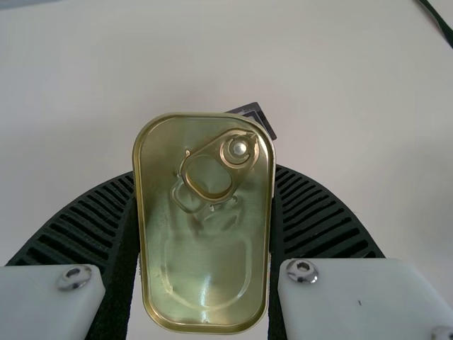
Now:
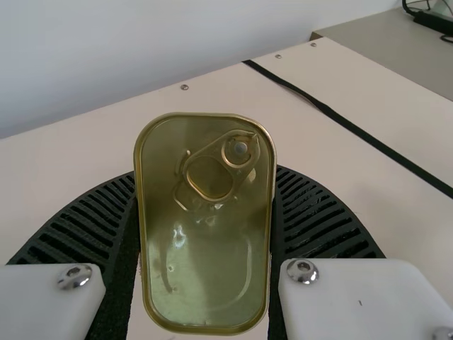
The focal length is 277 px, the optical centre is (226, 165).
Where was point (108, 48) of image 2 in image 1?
out of view
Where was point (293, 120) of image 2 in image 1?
[411, 44]
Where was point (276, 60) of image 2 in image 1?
out of view
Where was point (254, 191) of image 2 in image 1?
moved
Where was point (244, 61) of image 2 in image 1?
out of view
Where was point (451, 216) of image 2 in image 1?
out of view
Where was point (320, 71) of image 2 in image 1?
out of view
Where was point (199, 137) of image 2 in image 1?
moved
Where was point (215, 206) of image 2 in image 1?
moved
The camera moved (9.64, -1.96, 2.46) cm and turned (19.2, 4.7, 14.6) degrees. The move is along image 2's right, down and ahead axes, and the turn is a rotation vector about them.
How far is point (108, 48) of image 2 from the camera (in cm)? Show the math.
Match in image 1: out of view, so can't triangulate
Depth ~ 41.3 cm
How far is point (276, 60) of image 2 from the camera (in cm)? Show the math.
Match in image 1: out of view, so can't triangulate
Depth ~ 57.7 cm
